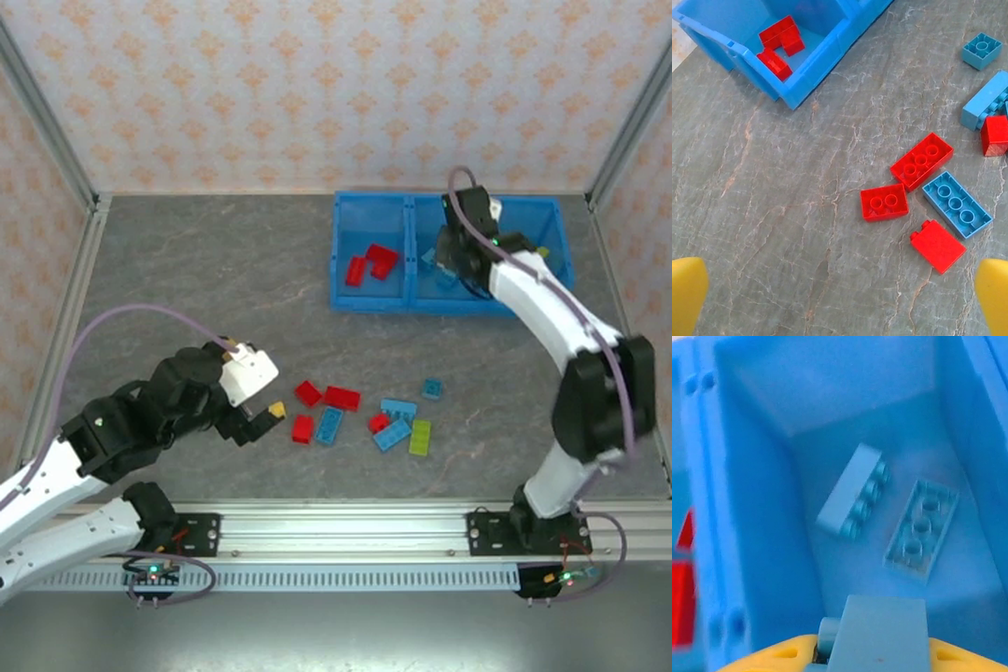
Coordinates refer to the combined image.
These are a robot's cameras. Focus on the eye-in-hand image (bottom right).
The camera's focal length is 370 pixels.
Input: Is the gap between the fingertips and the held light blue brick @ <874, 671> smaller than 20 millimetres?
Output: No.
